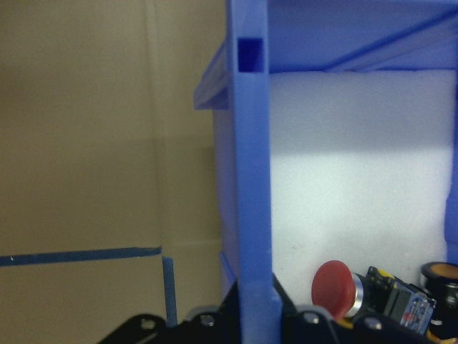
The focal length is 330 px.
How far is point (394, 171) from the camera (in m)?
0.290
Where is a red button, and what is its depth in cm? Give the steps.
Pixel: (335, 286)
Endpoints: (315, 274), (354, 301)
Span in the image = sqrt((354 - 315)**2 + (301 - 274)**2) = 47 px
Real span ~ 4.0 cm
Distance from the camera = focal length * real span / span in the image = 330 * 4.0 / 47 = 28.1 cm
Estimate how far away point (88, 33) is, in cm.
29.3
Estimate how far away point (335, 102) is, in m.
0.270
